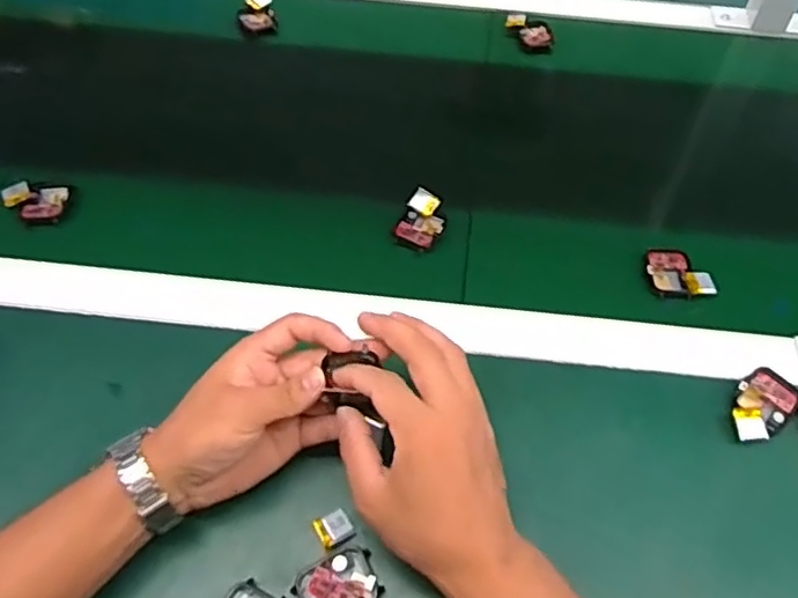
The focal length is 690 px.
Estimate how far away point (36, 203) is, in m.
0.572
